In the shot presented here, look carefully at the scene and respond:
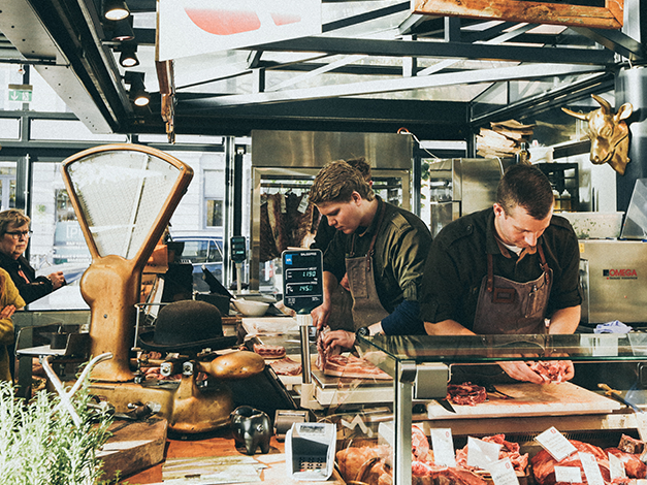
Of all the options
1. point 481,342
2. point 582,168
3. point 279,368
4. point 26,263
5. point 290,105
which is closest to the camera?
point 481,342

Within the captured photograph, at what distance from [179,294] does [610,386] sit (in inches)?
112

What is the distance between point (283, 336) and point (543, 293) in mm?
1426

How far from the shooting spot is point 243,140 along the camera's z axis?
26.5ft

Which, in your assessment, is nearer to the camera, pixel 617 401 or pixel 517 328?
pixel 617 401

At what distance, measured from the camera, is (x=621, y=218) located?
15.7 ft

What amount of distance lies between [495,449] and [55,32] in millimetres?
2571

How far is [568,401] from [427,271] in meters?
0.94

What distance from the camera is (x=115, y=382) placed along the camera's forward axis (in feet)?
6.18

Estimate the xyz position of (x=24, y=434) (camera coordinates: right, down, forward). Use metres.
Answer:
(-0.47, 0.30, 0.95)

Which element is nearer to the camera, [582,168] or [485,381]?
[485,381]

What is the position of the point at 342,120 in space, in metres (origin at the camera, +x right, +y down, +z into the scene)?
(0.24, -1.55, 7.52)

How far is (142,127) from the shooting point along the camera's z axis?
7554 mm

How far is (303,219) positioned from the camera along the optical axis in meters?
6.58

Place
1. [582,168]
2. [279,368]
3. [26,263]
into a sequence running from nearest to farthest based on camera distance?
[279,368], [26,263], [582,168]

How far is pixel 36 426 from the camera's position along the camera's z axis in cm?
96

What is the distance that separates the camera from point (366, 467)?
1474 mm

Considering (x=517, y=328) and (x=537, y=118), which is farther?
(x=537, y=118)

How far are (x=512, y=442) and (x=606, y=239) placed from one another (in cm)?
354

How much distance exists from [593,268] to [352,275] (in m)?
2.36

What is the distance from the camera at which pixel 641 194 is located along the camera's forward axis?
4721 mm

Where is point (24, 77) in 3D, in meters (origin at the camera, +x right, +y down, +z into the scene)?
(-3.88, -2.14, 7.86)

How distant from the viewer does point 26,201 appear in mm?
7849
